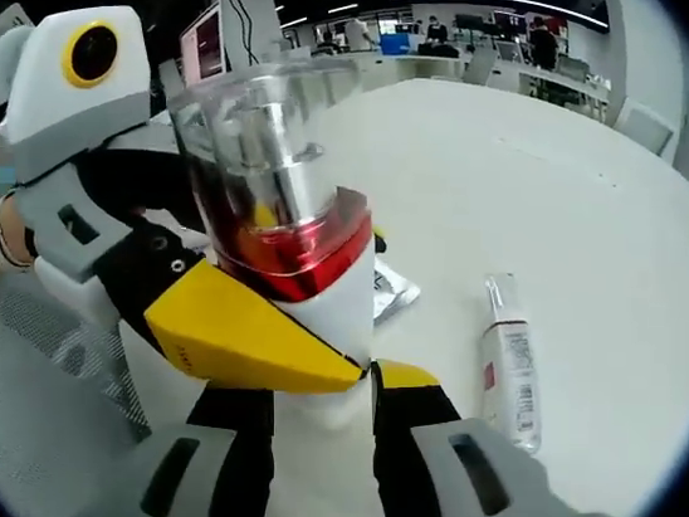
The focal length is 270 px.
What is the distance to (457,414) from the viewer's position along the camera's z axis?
0.238 feet

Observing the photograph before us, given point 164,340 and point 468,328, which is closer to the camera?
point 164,340

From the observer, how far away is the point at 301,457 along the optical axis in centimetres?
12.5

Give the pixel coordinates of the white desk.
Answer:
[553, 209]

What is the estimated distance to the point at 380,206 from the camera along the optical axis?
11.11 inches

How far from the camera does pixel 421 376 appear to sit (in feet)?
0.318

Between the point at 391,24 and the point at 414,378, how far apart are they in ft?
19.321

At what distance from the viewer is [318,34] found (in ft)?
12.408

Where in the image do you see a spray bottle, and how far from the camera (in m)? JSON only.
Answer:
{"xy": [511, 366], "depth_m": 0.117}

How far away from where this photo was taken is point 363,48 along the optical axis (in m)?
3.554

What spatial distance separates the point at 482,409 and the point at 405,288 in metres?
0.109

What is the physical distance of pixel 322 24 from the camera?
3748mm

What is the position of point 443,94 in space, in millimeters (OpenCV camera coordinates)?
(301, -473, 635)

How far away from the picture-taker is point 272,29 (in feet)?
9.696

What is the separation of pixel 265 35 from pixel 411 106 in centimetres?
411.7

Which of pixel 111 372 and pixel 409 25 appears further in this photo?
pixel 409 25

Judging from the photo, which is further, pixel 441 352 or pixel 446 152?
pixel 446 152

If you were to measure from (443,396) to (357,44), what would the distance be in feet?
16.759

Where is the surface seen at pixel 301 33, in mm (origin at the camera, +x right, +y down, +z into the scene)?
(-765, -4503, 3851)
